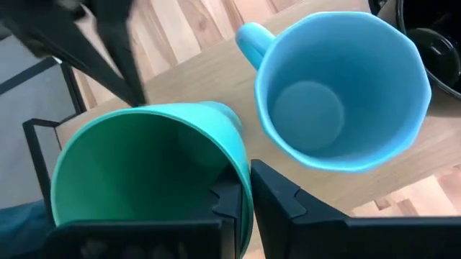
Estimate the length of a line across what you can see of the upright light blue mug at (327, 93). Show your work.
Real size ≈ 8.5 cm
Endpoints: (256, 105), (427, 78)
Size in the image = √((427 - 256)² + (105 - 78)²) = 173 px
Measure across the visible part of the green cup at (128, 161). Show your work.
Real size ≈ 7.1 cm
Endpoints: (62, 151), (249, 181)
Size in the image = √((249 - 62)² + (181 - 151)²) = 189 px
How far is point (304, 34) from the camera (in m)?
0.136
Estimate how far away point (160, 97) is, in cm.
23.8
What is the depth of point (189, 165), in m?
0.171
